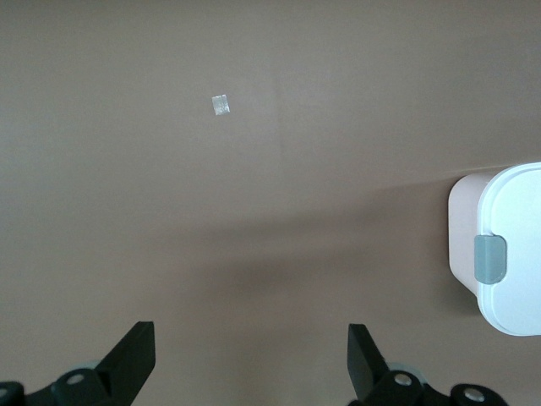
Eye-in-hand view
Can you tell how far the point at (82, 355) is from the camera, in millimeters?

613mm.

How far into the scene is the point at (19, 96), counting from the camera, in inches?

21.0in.

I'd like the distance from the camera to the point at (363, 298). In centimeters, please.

59.1cm.

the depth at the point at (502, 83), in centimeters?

52.6cm.

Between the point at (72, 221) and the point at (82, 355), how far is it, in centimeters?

26.0cm.

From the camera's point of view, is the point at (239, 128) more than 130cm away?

No.

